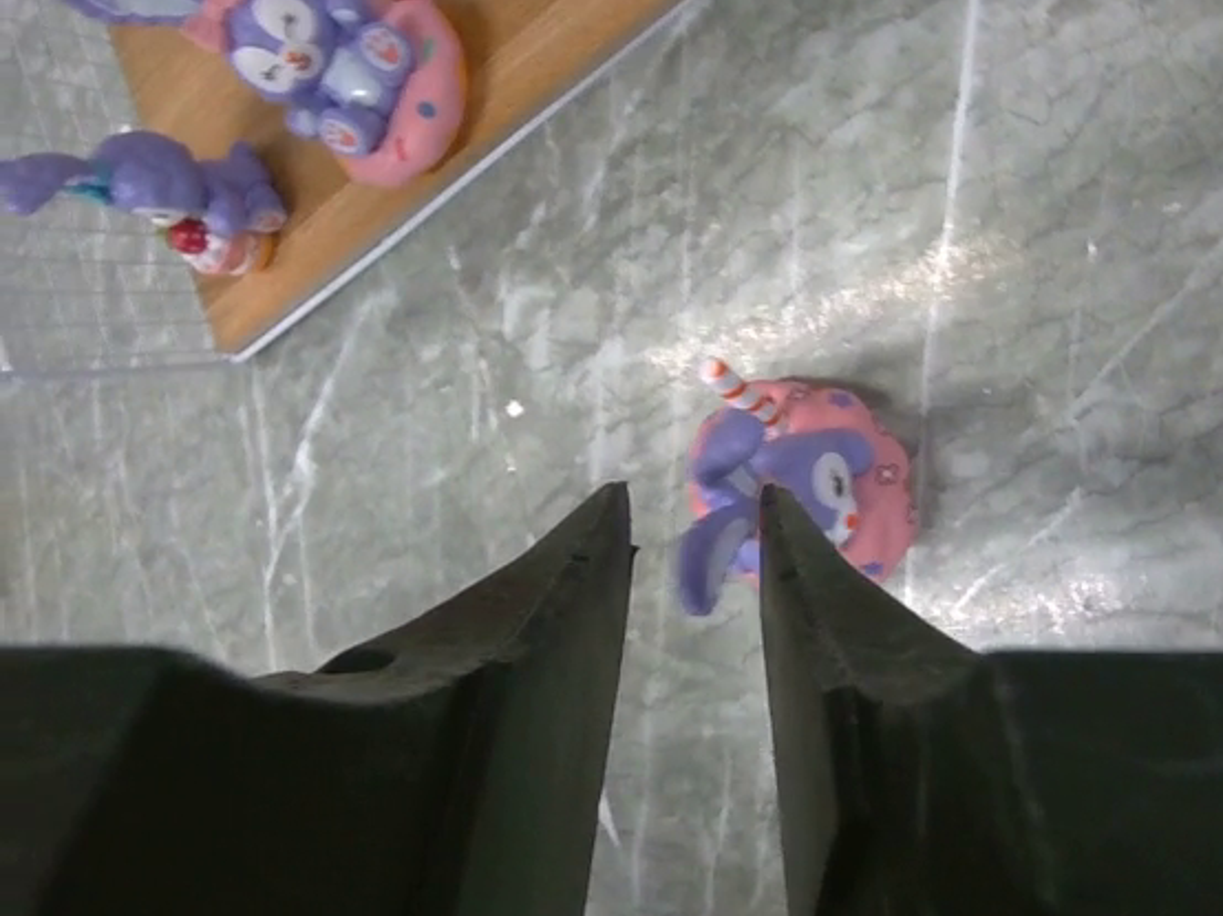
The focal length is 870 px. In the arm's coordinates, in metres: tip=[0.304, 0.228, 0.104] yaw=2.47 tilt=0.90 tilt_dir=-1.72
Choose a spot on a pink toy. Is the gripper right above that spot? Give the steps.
Pink toy: pixel (811, 440)
Where the gripper would land: (810, 466)
Offset right in the picture ≈ 0.001 m
Offset up in the picture ≈ 0.006 m
Picture right, in the arm's axes = (cos(yaw), sin(yaw)) = (cos(2.47), sin(2.47)) = (-0.783, 0.622)
Picture up, in the arm's axes = (-sin(yaw), cos(yaw)) = (-0.622, -0.783)
Move = offset right × picture right + offset up × picture up = 0.001 × (-0.783, 0.622) + 0.006 × (-0.622, -0.783) = (-0.005, -0.004) m
Target = tip + move = (0.304, 0.228) + (-0.005, -0.004) = (0.299, 0.224) m
Length of the move = √((-0.005)² + (-0.004)²) = 0.006 m
Lined up (within 0.02 m)? 0.006 < 0.02, so yes
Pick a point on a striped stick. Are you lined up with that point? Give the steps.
Striped stick: pixel (762, 407)
Where the gripper would land: (810, 466)
Offset right in the picture ≈ -0.009 m
Offset up in the picture ≈ 0.012 m
Picture right, in the arm's axes = (cos(yaw), sin(yaw)) = (cos(2.47), sin(2.47)) = (-0.783, 0.622)
Picture up, in the arm's axes = (-sin(yaw), cos(yaw)) = (-0.622, -0.783)
Move = offset right × picture right + offset up × picture up = -0.009 × (-0.783, 0.622) + 0.012 × (-0.622, -0.783) = (0.000, -0.015) m
Target = tip + move = (0.304, 0.228) + (0.000, -0.015) = (0.304, 0.213) m
Length of the move = √(0.000² + (-0.015)²) = 0.015 m
Lined up (within 0.02 m)? 0.015 < 0.02, so yes
